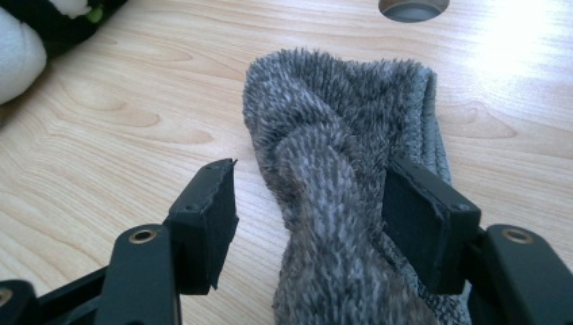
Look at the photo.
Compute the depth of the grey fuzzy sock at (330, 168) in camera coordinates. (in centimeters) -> About 8.3 cm.
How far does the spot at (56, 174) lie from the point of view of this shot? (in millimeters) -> About 211 mm.
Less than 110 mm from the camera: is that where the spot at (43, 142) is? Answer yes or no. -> No.
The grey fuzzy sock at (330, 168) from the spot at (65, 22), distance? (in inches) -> About 13.5 in.
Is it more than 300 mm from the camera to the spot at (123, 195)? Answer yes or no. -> No.
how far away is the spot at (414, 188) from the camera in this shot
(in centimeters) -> About 7.9 cm.
